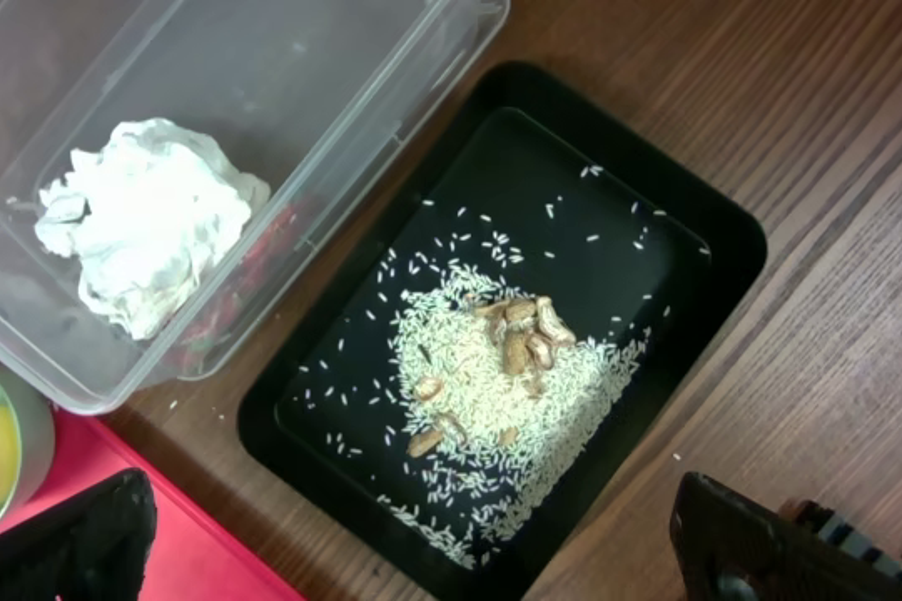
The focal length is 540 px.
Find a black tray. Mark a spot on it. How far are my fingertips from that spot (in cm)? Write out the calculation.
Where the fingertips would meet: pixel (411, 498), depth ≈ 9.5 cm
Black tray: pixel (530, 134), depth ≈ 33.6 cm
Forward = object depth - fingertip depth = 33.6 - 9.5 = 24.1 cm
Right of the fingertips ≈ 7.3 cm
Down from the fingertips ≈ -13.7 cm
Straight-line distance = sqrt(forward^2 + right^2 + down^2) = sqrt(24.1^2 + 7.3^2 + (-13.7)^2) = 28.7 cm
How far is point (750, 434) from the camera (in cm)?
32.4
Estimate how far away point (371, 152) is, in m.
0.318
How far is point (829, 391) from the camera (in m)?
0.323
